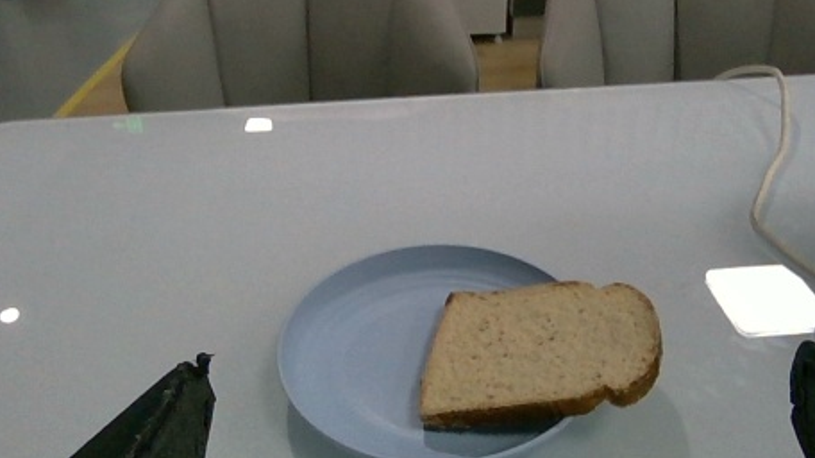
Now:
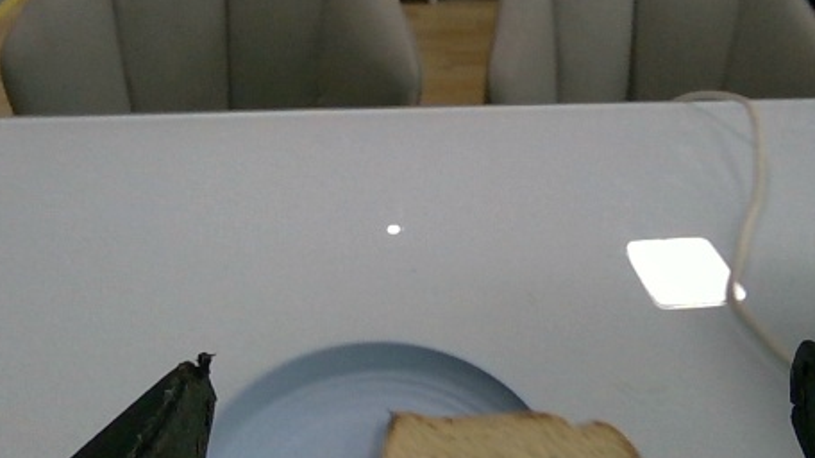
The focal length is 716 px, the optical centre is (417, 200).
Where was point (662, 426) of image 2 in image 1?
[684, 310]
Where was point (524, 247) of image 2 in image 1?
[567, 190]
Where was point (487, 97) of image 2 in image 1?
[538, 84]
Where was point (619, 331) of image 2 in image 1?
[649, 246]
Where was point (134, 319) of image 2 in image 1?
[239, 245]
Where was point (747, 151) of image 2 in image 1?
[778, 113]
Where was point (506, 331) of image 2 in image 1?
[549, 247]
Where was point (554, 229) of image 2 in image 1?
[595, 176]
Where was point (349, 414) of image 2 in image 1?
[415, 301]
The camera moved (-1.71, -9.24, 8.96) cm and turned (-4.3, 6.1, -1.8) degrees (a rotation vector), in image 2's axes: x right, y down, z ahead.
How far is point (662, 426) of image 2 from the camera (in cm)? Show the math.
In image 1: (684, 310)
Lens distortion: small
With the camera's turn undone = (684, 310) rotated by (4.3, -6.1, 1.8) degrees = (596, 260)
Parallax in y = 260 - 426 = -166 px
Pixels from centre = 260 - 200 = 60 px
Depth = (focal length · move down - pixels from centre · move ahead) / parallax = (716 · (-9.24) - 60 · 8.96) / (-166) = (-6615.84 - 537.6) / (-166) = -7153.44 / (-166) = 43.1 cm
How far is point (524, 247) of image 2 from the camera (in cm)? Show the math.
In image 1: (567, 190)
Lens distortion: small
With the camera's turn undone = (567, 190) rotated by (4.3, -6.1, 1.8) degrees = (490, 140)
Parallax in y = 140 - 247 = -107 px
Pixels from centre = 140 - 200 = -60 px
Depth = (focal length · move down - pixels from centre · move ahead) / parallax = (716 · (-9.24) - (-60) · 8.96) / (-107) = (-6615.84 - (-537.6)) / (-107) = -6078.24 / (-107) = 56.8 cm
